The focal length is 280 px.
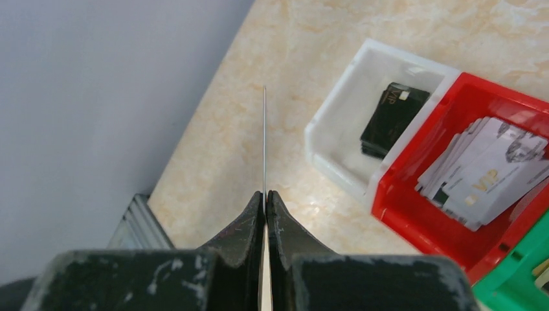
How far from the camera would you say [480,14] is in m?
0.353

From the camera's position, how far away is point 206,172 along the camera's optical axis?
1.936 ft

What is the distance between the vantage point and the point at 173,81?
644 millimetres

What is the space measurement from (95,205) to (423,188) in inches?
27.81

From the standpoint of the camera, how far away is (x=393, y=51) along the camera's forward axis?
32.6 centimetres

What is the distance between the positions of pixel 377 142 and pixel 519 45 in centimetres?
19.2

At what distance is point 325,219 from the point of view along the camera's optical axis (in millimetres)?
413

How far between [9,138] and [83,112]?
125 millimetres

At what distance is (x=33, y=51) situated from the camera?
18.42 inches

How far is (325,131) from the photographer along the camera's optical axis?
1.268 feet

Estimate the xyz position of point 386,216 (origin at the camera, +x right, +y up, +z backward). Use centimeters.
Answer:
(12.9, -6.8, -32.1)

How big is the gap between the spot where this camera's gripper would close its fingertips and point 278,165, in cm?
33.7

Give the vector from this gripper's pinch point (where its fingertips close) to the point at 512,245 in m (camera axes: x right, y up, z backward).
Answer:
(0.200, -0.052, -0.079)

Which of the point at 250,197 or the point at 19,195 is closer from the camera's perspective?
the point at 250,197

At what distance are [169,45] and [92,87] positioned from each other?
0.178m

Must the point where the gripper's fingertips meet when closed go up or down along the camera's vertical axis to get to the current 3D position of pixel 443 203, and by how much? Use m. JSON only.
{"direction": "down", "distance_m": 0.032}

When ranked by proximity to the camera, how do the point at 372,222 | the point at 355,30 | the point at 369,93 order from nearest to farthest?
the point at 372,222 < the point at 369,93 < the point at 355,30

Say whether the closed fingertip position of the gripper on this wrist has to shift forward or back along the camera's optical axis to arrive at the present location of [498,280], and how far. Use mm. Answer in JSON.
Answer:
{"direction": "forward", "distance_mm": 87}

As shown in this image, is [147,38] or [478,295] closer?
[478,295]

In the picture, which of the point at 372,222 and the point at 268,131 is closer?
the point at 372,222

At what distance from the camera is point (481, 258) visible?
247 mm

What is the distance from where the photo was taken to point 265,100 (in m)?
0.520

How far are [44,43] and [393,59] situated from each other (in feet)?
1.833

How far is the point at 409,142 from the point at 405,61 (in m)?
0.098

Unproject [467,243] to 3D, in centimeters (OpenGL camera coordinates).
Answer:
(21.0, -9.3, -30.1)

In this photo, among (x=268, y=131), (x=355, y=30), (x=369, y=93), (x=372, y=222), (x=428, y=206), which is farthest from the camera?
(x=268, y=131)

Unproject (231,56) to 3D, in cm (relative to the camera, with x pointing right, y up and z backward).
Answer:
(-9.7, 22.5, -62.6)
